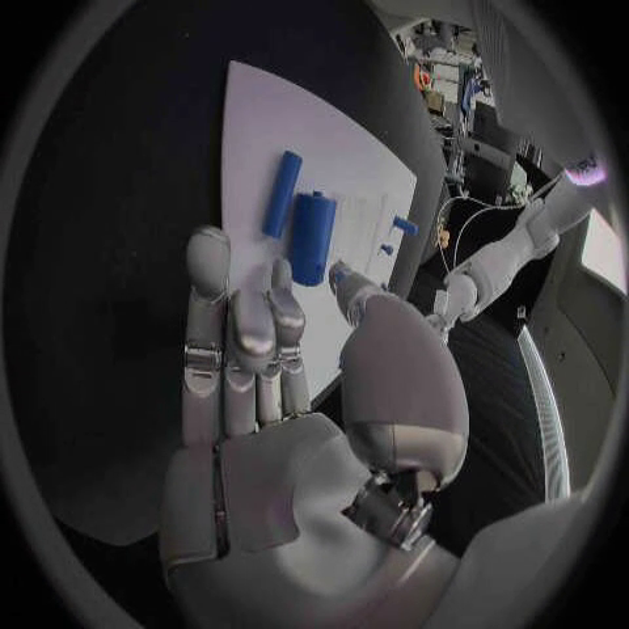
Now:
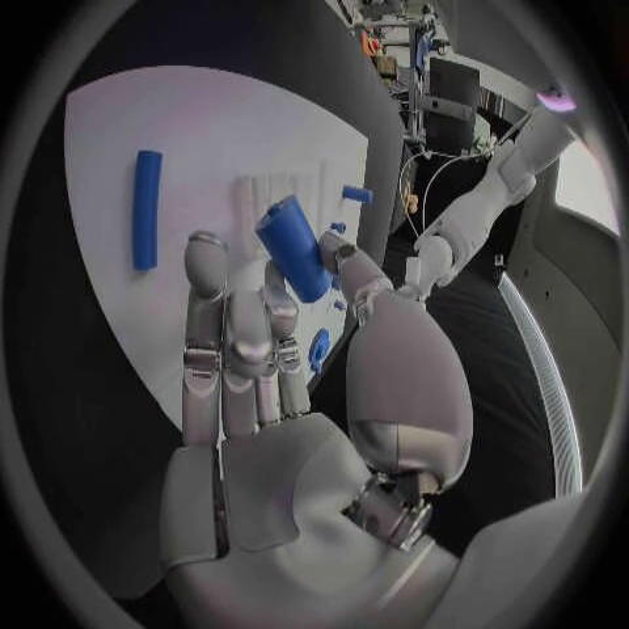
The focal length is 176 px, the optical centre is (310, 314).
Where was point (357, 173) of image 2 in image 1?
[405, 206]
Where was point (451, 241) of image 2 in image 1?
[477, 282]
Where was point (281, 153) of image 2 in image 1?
[360, 182]
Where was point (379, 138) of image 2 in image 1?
[425, 177]
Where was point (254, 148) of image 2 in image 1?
[346, 174]
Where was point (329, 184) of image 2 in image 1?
[386, 212]
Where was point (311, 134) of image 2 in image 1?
[380, 170]
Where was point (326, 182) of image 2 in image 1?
[384, 210]
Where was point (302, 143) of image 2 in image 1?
[374, 176]
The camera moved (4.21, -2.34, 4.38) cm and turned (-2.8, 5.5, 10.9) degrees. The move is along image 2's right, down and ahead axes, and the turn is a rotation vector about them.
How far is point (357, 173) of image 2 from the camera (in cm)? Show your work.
In image 1: (405, 206)
Lens distortion: too large to triangulate
Depth by eye ≈ 25.4 cm
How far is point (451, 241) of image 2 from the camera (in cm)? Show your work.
In image 1: (477, 282)
Lens distortion: too large to triangulate
Depth by eye ≈ 32.1 cm
